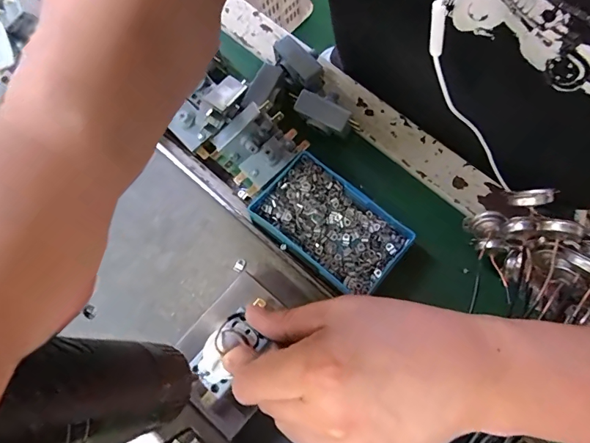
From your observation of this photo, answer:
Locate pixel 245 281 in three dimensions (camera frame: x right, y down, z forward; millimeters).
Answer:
(-33, 40, 277)

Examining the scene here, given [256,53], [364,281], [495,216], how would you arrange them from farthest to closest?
1. [256,53]
2. [364,281]
3. [495,216]

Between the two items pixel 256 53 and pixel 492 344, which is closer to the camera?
pixel 492 344

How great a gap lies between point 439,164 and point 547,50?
130 millimetres

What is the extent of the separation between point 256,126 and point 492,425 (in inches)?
10.16

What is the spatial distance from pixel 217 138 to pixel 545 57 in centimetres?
24.0

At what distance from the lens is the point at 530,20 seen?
21.6 cm

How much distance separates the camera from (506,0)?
22.4cm

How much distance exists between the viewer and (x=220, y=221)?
0.313 m

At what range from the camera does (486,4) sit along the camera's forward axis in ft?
0.777

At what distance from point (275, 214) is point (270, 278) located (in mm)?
54

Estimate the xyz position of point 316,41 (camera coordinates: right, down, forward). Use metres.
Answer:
(0.063, -0.534, 1.207)

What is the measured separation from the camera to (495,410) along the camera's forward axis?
0.595ft

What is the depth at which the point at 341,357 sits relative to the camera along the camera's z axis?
0.586 ft

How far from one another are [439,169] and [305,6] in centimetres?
105.3

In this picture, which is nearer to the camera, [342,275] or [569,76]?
[569,76]

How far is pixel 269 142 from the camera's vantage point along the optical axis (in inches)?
13.39

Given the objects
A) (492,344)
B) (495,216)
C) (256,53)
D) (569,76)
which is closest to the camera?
(492,344)

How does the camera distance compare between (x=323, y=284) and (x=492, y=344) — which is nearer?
(x=492, y=344)

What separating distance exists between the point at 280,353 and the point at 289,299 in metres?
0.099

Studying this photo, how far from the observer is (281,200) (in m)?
0.329

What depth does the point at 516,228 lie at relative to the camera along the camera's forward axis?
26.0cm

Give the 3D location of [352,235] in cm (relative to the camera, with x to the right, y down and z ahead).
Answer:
(4.7, 1.1, 32.7)
